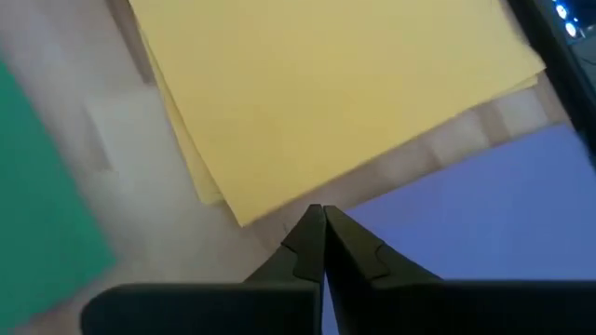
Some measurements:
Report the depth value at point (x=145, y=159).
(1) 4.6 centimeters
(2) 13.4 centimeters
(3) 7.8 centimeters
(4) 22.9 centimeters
2
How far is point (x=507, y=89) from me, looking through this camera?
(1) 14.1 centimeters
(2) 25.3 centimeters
2
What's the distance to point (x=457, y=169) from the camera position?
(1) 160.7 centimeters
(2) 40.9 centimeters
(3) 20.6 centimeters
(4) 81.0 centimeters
3
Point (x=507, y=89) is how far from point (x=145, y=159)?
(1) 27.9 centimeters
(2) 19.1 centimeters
1
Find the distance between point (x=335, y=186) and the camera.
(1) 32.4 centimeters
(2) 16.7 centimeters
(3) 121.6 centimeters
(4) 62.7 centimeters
2
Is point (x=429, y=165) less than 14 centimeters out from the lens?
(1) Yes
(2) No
2
